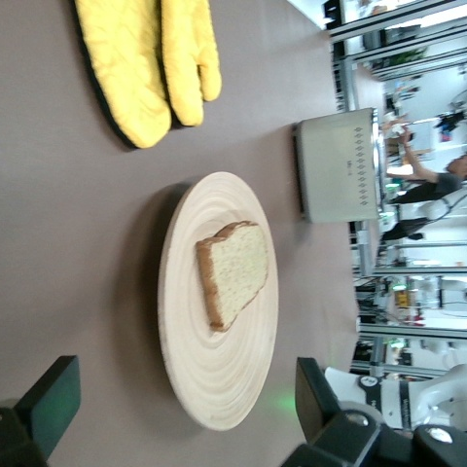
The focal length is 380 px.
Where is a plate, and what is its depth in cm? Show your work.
Location: (218, 380)
Opposite edges: (218, 172), (218, 430)
Size in pixels = 430 − 172 = 258 px
True size ≈ 28.6 cm
Depth = focal length × true size / size in pixels = 380 × 28.6 / 258 = 42.1 cm
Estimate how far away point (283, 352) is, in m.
0.742
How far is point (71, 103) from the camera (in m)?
0.310
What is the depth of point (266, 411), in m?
0.649
